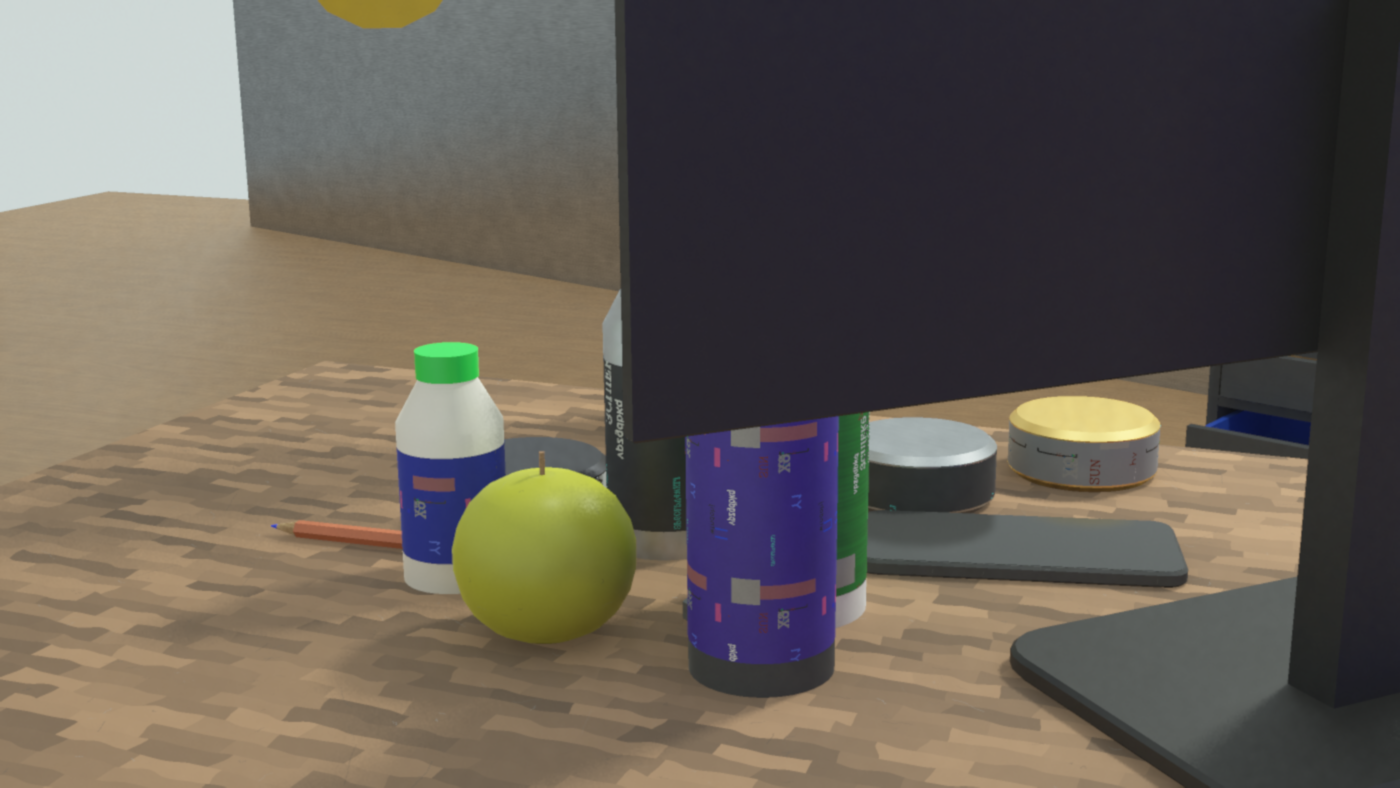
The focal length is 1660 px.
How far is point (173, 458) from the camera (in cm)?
100.8
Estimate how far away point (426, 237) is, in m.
5.198
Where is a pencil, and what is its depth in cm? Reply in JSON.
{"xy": [343, 533], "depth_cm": 85.7}
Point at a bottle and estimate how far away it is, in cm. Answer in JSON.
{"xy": [443, 459], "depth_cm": 77.4}
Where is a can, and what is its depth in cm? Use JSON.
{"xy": [930, 466], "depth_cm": 87.7}
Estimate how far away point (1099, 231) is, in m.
0.577
